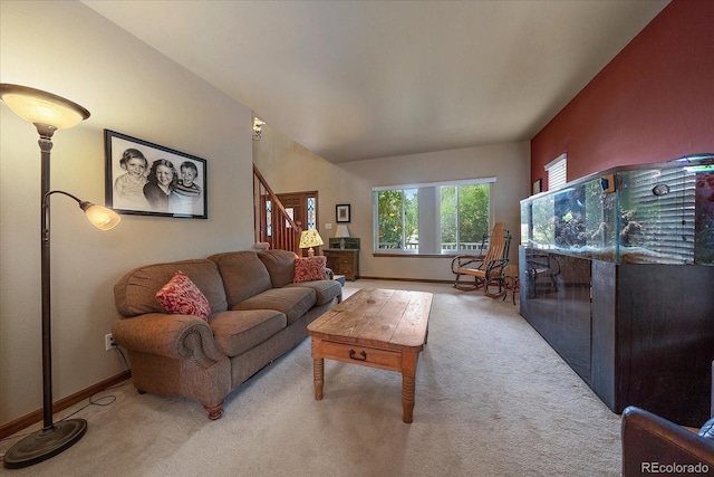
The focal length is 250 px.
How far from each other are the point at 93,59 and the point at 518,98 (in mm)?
3971

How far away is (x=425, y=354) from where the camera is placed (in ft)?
7.27

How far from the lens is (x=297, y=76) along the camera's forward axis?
8.27 ft

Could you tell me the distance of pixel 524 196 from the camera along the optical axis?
4555 mm

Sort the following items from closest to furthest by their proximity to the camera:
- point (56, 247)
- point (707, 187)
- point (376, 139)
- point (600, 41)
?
point (707, 187)
point (56, 247)
point (600, 41)
point (376, 139)

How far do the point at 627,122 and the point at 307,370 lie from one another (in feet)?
11.1

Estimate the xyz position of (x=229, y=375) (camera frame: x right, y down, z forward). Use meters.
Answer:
(-0.79, 0.85, 1.57)

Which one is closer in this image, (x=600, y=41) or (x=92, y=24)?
(x=92, y=24)

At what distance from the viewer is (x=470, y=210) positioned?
501cm

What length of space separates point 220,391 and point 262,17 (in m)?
2.52

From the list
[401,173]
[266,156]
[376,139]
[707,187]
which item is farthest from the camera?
[266,156]

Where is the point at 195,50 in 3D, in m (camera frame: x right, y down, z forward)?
(-1.38, -1.60, 2.15)

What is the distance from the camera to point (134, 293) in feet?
5.48

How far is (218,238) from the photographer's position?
109 inches

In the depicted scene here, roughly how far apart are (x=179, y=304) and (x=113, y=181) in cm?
107

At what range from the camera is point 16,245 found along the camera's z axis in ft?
4.66

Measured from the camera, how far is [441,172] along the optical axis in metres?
5.01

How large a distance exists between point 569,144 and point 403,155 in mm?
2754

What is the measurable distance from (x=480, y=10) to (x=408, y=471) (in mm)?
2794

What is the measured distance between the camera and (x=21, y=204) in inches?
56.7

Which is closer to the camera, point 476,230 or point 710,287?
point 710,287

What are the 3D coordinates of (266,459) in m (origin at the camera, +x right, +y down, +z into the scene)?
(-0.43, 1.05, 1.20)
